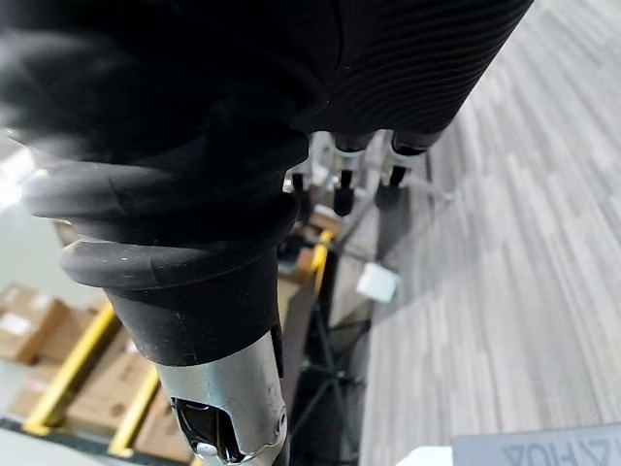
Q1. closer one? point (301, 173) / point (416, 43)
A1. Point (416, 43) is closest.

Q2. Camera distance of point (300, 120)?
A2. Estimated at 3.1 in.

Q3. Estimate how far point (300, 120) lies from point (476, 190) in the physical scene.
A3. About 48.9 in apart.

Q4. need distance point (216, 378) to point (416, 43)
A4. About 3.7 in, straight-line.

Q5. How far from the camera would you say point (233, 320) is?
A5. It's about 3.0 in away.

